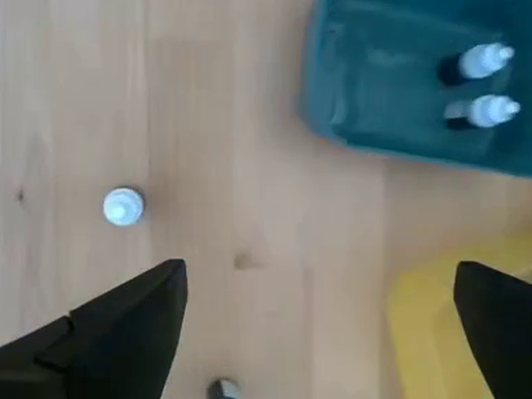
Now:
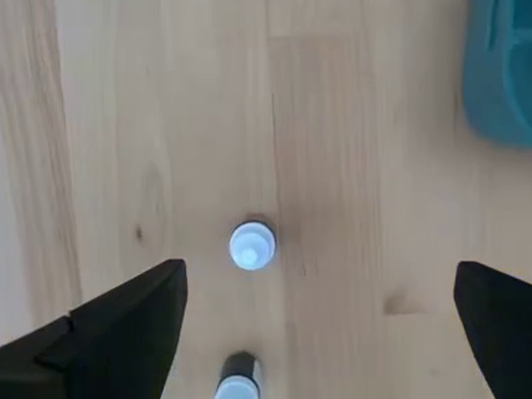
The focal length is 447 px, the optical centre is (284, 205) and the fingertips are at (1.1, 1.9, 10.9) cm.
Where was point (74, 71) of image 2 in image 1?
out of view
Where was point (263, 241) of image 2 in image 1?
[133, 203]
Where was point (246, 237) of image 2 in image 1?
[118, 199]
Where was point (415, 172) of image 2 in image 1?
[262, 156]
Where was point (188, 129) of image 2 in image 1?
[70, 108]
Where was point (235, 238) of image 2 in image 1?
[109, 200]
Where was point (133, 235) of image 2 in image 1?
[15, 198]
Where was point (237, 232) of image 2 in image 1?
[110, 196]
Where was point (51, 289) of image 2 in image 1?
out of view
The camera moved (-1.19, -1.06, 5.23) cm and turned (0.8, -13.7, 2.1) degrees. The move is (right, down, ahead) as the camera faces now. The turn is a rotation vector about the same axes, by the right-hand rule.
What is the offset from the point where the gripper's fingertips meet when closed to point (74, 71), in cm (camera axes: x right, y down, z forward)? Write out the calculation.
Match in image 1: out of view, so can't triangulate
Depth ≈ 20.0 cm
Right of the camera = (x - centre x) × depth / focal length = (74 - 284) × 20.0 / 447 = -9.4 cm
Down from the camera = (y - centre y) × depth / focal length = (71 - 205) × 20.0 / 447 = -6.0 cm
Offset = (right, down, depth) - fingertips = (-9.4, -6.0, 20.0) - (1.1, 1.9, 10.9) = (-10.5, -7.9, 9.1) cm
Between the fingers? no
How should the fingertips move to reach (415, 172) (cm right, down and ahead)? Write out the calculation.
Match in image 1: (262, 156)
Lens distortion: small
With the camera's turn undone = (262, 156) rotated by (-0.8, 13.7, -2.1) degrees = (368, 160)
Parallax in x = 368 - 415 = -47 px
Pixels from centre = 368 - 284 = 84 px
Depth = (focal length × move right - pixels from centre × move ahead) / parallax = (447 × (-1.19) - 84 × 5.23) / (-47) = (-531.93 - 439.32) / (-47) = -971.25 / (-47) = 20.7 cm
Right of the camera = (x - centre x) × depth / focal length = (415 - 284) × 20.7 / 447 = 6.1 cm
Down from the camera = (y - centre y) × depth / focal length = (172 - 205) × 20.7 / 447 = -1.5 cm
Offset = (right, down, depth) - fingertips = (6.1, -1.5, 20.7) - (1.1, 1.9, 10.9) = (5.0, -3.4, 9.8) cm
Between the fingers? no
